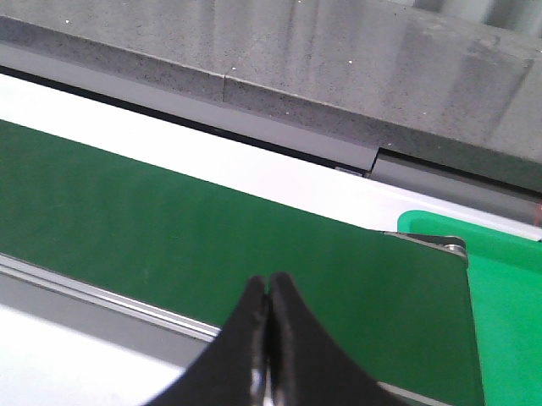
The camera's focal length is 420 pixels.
Q: The spot at column 234, row 154 closer than 300 millimetres to the lens?
A: No.
Q: Distance from the spot at column 334, row 216 to the spot at column 151, row 352? Roughly is fine. Don't use digits.
A: Two hundred sixty-two millimetres.
Q: Tell me the distance from the viewpoint to the spot at column 25, row 18. Roughly is fine. Don't use digits.
A: Five hundred sixty-four millimetres.
Q: Say whether the spot at column 58, row 293 is located less than 460 millimetres from the camera that shot this.
A: Yes.
